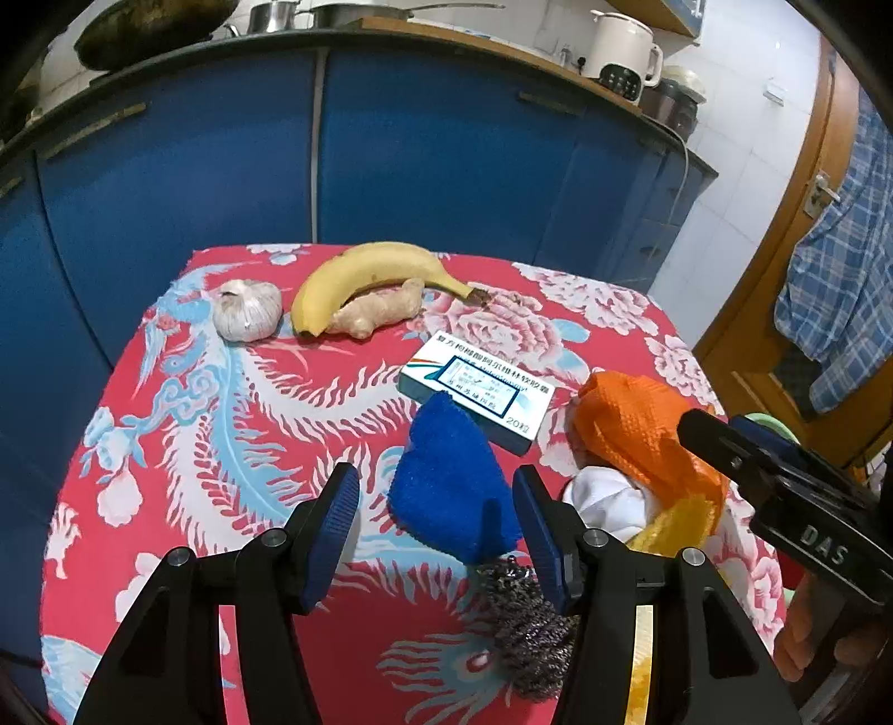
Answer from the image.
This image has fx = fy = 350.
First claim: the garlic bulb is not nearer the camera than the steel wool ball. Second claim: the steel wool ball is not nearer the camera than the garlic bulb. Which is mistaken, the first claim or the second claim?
the second claim
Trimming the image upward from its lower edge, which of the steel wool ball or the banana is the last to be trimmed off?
the banana
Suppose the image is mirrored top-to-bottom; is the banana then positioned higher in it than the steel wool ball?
no
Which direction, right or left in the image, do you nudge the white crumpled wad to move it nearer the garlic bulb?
left
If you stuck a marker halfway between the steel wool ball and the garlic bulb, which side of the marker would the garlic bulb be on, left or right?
left
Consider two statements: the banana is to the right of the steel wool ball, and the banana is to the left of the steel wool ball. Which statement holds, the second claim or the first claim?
the second claim
